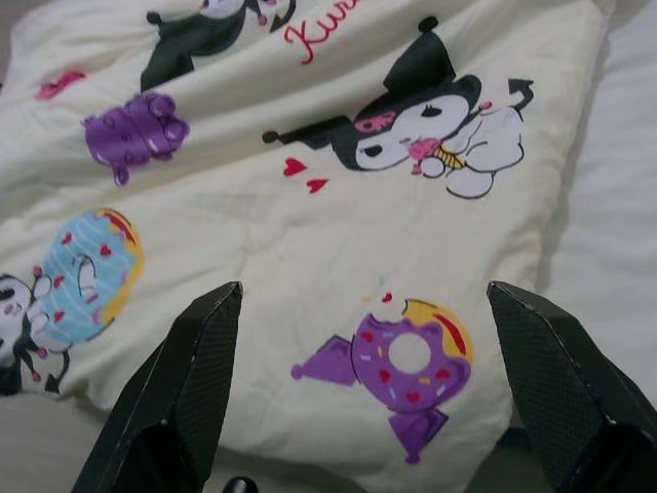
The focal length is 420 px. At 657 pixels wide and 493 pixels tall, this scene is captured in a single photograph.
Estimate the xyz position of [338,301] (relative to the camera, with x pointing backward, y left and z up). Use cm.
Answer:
(-34.7, -0.8, -4.9)

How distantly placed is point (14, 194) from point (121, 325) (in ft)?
0.776

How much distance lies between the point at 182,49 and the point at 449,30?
30.5 centimetres

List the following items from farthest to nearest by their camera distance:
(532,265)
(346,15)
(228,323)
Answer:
(346,15), (532,265), (228,323)

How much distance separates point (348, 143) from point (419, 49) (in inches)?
4.74

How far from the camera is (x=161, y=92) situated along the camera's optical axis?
433 mm

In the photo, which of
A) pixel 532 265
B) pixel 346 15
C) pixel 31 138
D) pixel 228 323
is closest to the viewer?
pixel 228 323

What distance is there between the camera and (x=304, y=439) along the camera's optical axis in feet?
1.092

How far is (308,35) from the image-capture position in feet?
1.367

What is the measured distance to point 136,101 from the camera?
43.4cm

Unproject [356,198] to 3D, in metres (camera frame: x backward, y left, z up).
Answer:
(-0.385, -0.026, 0.041)

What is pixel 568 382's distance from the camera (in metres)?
0.075

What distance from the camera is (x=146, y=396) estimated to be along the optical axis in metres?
0.070

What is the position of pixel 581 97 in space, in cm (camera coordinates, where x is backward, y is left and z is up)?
(-36.4, -22.3, 12.9)

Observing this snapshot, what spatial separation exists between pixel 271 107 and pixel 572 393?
16.59 inches

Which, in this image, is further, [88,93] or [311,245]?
[88,93]

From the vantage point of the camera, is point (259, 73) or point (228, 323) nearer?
point (228, 323)

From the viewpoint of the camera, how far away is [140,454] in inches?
2.52

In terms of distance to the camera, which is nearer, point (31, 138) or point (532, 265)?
point (532, 265)

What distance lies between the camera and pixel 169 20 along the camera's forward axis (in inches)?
21.60

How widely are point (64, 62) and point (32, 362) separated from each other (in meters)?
0.404

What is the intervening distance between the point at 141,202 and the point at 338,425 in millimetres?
305

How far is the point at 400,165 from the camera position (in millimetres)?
381
